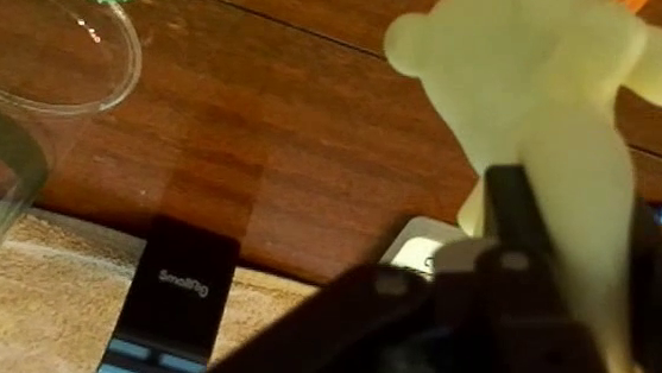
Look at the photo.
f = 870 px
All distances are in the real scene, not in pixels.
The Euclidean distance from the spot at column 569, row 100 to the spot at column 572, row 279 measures 4 centimeters.
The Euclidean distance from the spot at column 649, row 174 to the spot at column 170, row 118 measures 21 centimeters.
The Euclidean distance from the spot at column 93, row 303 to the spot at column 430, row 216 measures 22 centimeters.
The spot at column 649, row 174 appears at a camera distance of 37 centimeters.
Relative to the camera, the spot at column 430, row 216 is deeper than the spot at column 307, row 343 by 31 centimeters.
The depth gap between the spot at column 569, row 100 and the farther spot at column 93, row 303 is 37 centimeters.
